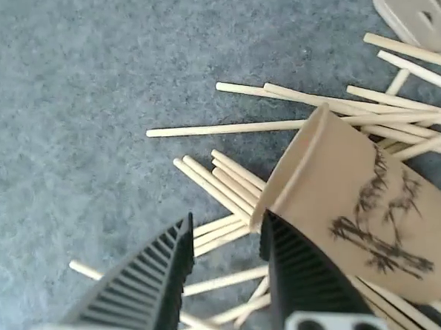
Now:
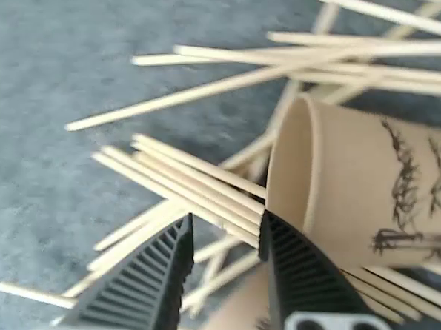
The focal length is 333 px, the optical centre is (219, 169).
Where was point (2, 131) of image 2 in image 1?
[83, 125]
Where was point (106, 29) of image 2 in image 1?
[194, 53]
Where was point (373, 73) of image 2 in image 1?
[435, 139]
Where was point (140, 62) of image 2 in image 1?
[221, 88]
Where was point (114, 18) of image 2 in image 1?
[203, 44]
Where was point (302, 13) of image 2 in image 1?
[376, 72]
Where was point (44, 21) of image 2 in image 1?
[137, 34]
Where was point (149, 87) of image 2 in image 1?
[226, 111]
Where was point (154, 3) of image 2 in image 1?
[242, 38]
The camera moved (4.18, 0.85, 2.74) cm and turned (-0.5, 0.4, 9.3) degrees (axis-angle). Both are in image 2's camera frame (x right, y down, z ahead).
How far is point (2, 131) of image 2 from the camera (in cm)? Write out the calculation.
Match in image 1: (83, 125)
Lens distortion: small
Corrected for the turn = (83, 125) rotated by (0.5, -0.4, -9.3) degrees = (75, 145)
Shift in x = 75 - 2 = 73 px
Pixels from centre = 75 - 219 = -144 px
Depth = (focal length * move right - pixels from centre * move ahead) / shift = (333 * 4.18 - (-144) * 2.74) / 73 = (1391.94 - (-394.56)) / 73 = 1786.5 / 73 = 24.5 cm
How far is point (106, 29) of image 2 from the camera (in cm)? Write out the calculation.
Match in image 1: (194, 53)
Lens distortion: small
Corrected for the turn = (194, 53) rotated by (0.5, -0.4, -9.3) degrees = (173, 55)
Shift in x = 173 - 106 = 67 px
Pixels from centre = 173 - 219 = -46 px
Depth = (focal length * move right - pixels from centre * move ahead) / shift = (333 * 4.18 - (-46) * 2.74) / 67 = (1391.94 - (-126.04)) / 67 = 1517.98 / 67 = 22.7 cm
